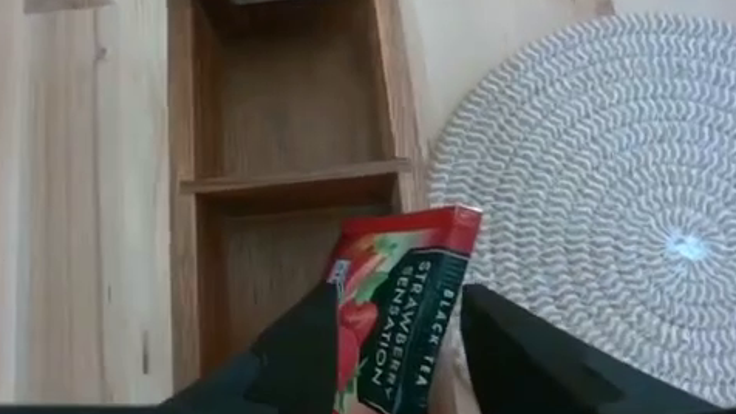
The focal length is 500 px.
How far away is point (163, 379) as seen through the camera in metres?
0.18

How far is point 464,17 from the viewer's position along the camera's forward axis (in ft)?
0.73

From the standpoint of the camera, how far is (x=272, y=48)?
204 mm

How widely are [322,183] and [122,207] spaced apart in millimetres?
96

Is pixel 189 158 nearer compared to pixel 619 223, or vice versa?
pixel 189 158

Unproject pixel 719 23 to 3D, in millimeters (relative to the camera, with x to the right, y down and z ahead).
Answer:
(148, -77, 215)

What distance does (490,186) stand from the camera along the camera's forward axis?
0.20 meters

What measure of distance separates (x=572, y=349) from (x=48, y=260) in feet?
0.65

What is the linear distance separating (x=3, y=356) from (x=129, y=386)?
5.1cm

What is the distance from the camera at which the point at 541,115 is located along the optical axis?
8.08 inches

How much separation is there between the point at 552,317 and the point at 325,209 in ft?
0.30

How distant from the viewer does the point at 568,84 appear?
208 mm

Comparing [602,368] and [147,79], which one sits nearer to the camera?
[602,368]

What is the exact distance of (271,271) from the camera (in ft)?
0.61

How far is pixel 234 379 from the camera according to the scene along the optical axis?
0.209 feet

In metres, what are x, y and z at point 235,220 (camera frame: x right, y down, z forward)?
(-0.050, 0.005, 0.189)

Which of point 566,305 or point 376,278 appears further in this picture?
point 566,305
